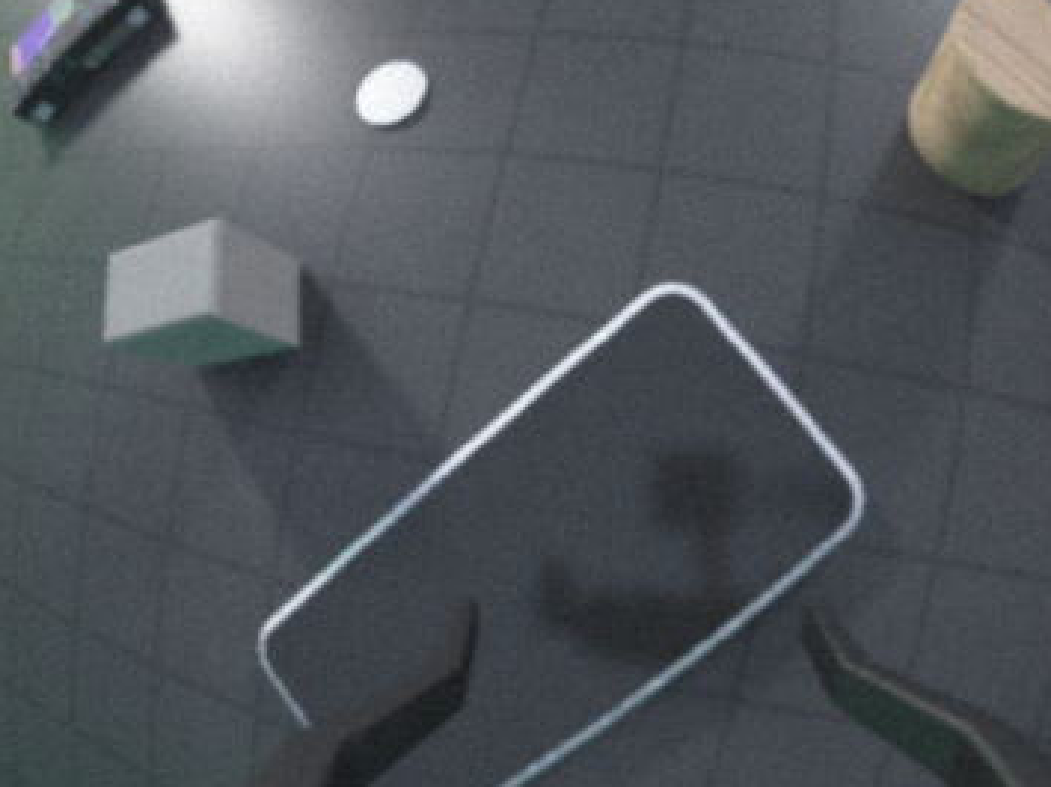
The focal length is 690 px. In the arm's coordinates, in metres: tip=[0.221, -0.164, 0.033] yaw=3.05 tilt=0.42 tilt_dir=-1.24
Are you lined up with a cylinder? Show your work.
Cylinder: pixel (1002, 90)
Where the gripper would land: (653, 598)
Error right in the picture: about 0.082 m
Error up in the picture: about 0.113 m
Picture right, in the arm's axes = (cos(yaw), sin(yaw)) = (cos(3.05), sin(3.05)) = (-0.996, 0.091)
Picture up, in the arm's axes = (-sin(yaw), cos(yaw)) = (-0.091, -0.996)
Move = error right * picture right + error up * picture up = 0.082 * (-0.996, 0.091) + 0.113 * (-0.091, -0.996) = (-0.092, -0.105) m
New position = tip + move = (0.221, -0.164) + (-0.092, -0.105) = (0.129, -0.269) m
Distance to move = sqrt((-0.092)^2 + (-0.105)^2) = 0.140 m
Lined up (within 0.02 m)? 0.140 >= 0.02, so no
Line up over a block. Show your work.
Block: pixel (203, 298)
Where the gripper would land: (653, 598)
Error right in the picture: about -0.107 m
Error up in the picture: about 0.070 m
Picture right, in the arm's axes = (cos(yaw), sin(yaw)) = (cos(3.05), sin(3.05)) = (-0.996, 0.091)
Picture up, in the arm's axes = (-sin(yaw), cos(yaw)) = (-0.091, -0.996)
Move = error right * picture right + error up * picture up = -0.107 * (-0.996, 0.091) + 0.070 * (-0.091, -0.996) = (0.100, -0.079) m
New position = tip + move = (0.221, -0.164) + (0.100, -0.079) = (0.321, -0.243) m
Distance to move = sqrt(0.100^2 + (-0.079)^2) = 0.127 m
Lined up before the move (within 0.02 m)? 0.127 >= 0.02, so no
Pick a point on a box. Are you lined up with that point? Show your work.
Box: pixel (78, 34)
Where the gripper would land: (653, 598)
Error right in the picture: about -0.233 m
Error up in the picture: about 0.208 m
Picture right, in the arm's axes = (cos(yaw), sin(yaw)) = (cos(3.05), sin(3.05)) = (-0.996, 0.091)
Picture up, in the arm's axes = (-sin(yaw), cos(yaw)) = (-0.091, -0.996)
Move = error right * picture right + error up * picture up = -0.233 * (-0.996, 0.091) + 0.208 * (-0.091, -0.996) = (0.213, -0.228) m
New position = tip + move = (0.221, -0.164) + (0.213, -0.228) = (0.434, -0.392) m
Distance to move = sqrt(0.213^2 + (-0.228)^2) = 0.312 m
Lined up (within 0.02 m)? 0.312 >= 0.02, so no
